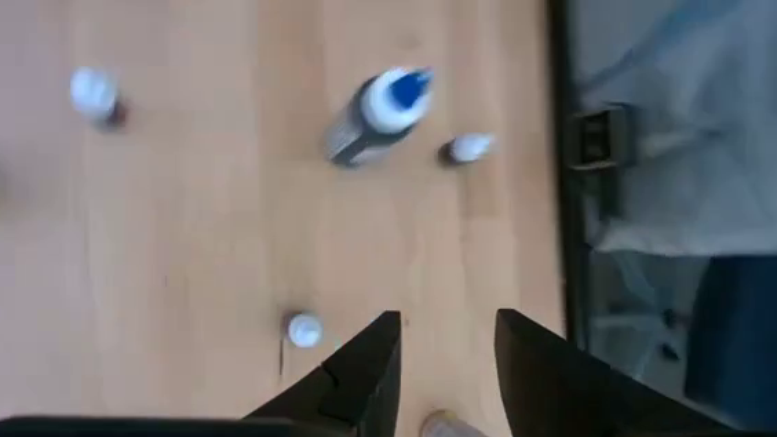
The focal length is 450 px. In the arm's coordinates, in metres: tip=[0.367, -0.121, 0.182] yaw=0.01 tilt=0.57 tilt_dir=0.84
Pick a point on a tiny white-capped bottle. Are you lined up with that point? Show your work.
Tiny white-capped bottle: at (305, 330)
Spot straight below the gripper: (292, 300)
Gap right in the image ≈ 0.002 m
Gap up in the image ≈ -0.015 m
Image right, in the arm's axes = (cos(yaw), sin(yaw)) = (cos(0.01), sin(0.01)) = (1.000, 0.010)
Image up, in the arm's axes = (-sin(yaw), cos(yaw)) = (-0.010, 1.000)
Move = gap right × image right + gap up × image up = 0.002 × (1.000, 0.010) + (-0.015) × (-0.010, 1.000) = (0.002, -0.015) m
New position = tip + move = (0.367, -0.121) + (0.002, -0.015) = (0.369, -0.136) m
Length of the move = √(0.002² + (-0.015)²) = 0.015 m
Lined up (within 0.02 m)? 0.015 < 0.02, so yes
